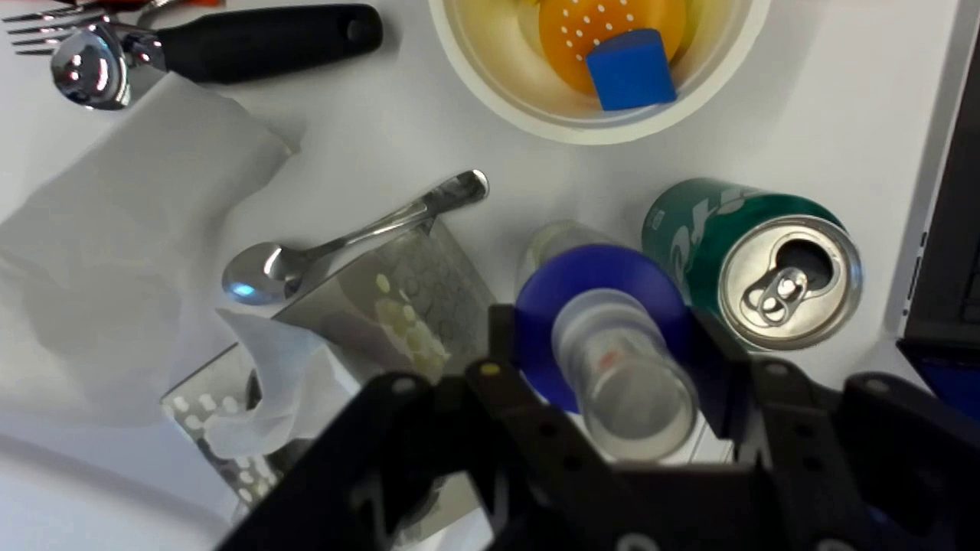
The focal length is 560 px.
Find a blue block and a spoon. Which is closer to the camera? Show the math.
Blue block: at (628, 60), depth ≈ 25.5 cm
Spoon: at (266, 268), depth ≈ 34.6 cm
Comparison: 25.5 < 34.6
Closer to the camera: blue block
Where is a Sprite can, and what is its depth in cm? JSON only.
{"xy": [753, 249], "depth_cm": 21.2}
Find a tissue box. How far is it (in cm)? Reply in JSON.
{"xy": [396, 308], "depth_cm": 21.5}
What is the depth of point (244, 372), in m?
0.222
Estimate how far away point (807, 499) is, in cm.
7.8
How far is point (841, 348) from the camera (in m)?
0.342
